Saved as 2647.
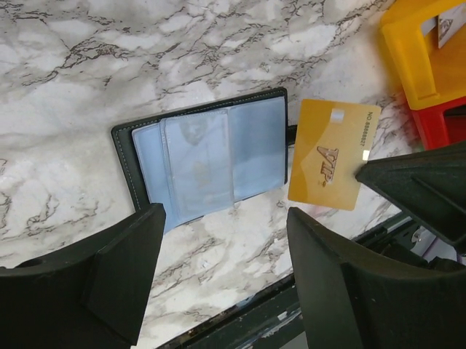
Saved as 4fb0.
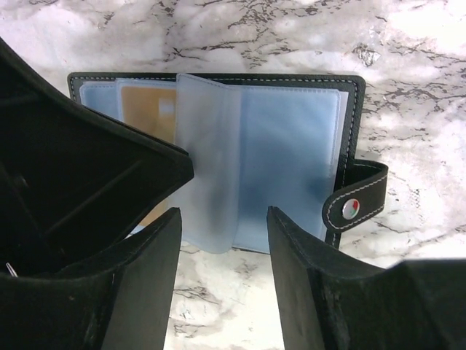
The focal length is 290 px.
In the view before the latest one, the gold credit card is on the right.
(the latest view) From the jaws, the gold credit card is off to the left as seen in the photo.
